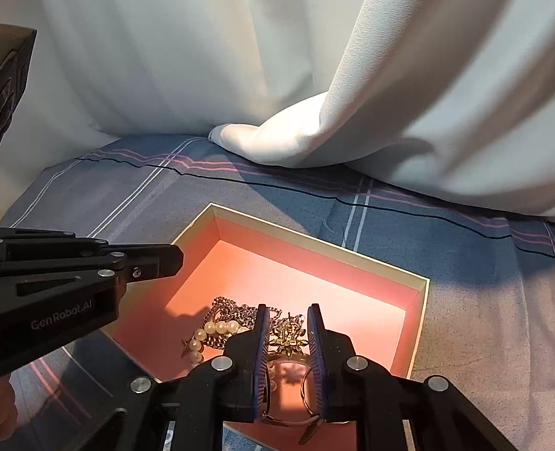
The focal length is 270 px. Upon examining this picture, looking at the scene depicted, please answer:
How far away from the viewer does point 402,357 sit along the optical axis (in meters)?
0.152

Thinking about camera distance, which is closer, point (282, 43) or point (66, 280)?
point (66, 280)

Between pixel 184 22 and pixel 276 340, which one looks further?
pixel 184 22

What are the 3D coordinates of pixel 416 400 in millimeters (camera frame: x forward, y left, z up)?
(57, -40, -50)

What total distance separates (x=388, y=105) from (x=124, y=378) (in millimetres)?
296

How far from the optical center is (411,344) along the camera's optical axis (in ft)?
0.479

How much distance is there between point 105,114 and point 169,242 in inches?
15.46

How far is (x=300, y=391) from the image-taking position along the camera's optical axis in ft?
0.536

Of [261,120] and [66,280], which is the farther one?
[261,120]

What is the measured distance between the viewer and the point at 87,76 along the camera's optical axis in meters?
0.333

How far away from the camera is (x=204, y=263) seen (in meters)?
0.251

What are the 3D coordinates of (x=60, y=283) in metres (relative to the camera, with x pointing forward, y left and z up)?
(0.068, 0.075, -0.018)

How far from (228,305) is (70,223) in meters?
0.302

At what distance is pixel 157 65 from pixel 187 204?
213 mm

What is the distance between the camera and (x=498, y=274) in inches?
8.10

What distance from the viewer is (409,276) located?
178mm

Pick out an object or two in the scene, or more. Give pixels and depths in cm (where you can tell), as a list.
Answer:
- gold star-shaped brooch (287, 338): 18.9 cm
- watch (287, 380): 17.0 cm
- bedsheet (483, 354): 15.5 cm
- pearl strand (213, 332)

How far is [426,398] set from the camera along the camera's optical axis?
53 mm
